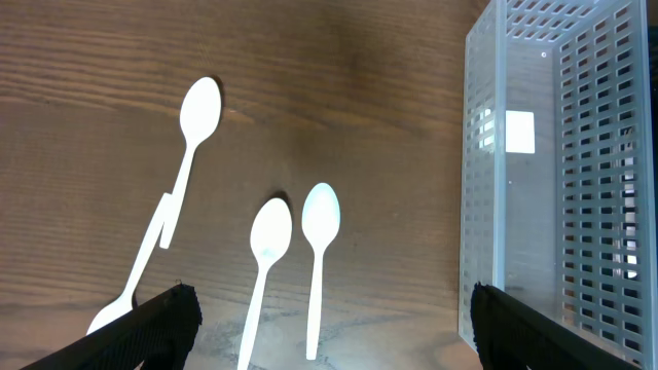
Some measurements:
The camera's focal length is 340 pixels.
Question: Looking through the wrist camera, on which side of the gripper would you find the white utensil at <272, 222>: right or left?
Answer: left

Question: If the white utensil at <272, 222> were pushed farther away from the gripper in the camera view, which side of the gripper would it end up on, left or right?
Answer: left

